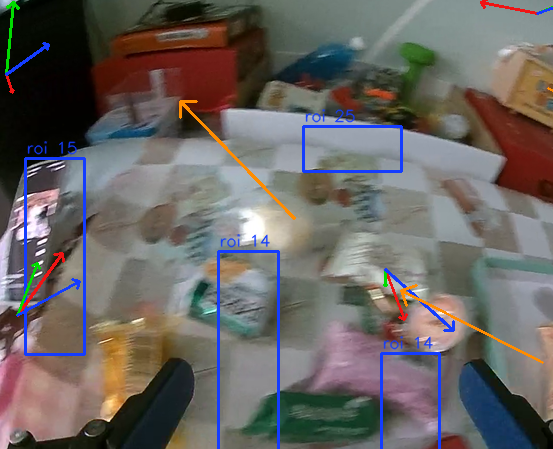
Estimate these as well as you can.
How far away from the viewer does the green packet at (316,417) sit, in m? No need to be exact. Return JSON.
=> {"answer_m": 0.16}
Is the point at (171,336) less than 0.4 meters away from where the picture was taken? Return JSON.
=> {"answer": true}
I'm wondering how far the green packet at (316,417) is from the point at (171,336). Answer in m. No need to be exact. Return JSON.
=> {"answer_m": 0.13}
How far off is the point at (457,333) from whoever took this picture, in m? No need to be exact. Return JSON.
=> {"answer_m": 0.19}
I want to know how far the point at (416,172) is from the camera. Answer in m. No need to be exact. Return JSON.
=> {"answer_m": 0.37}
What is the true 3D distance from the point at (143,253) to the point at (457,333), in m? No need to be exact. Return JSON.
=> {"answer_m": 0.28}
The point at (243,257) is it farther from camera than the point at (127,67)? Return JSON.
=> {"answer": false}
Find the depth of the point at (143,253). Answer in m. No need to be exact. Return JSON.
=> {"answer_m": 0.29}
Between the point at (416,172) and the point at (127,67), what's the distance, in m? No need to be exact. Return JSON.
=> {"answer_m": 0.53}
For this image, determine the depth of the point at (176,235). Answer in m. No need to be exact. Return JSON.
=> {"answer_m": 0.30}
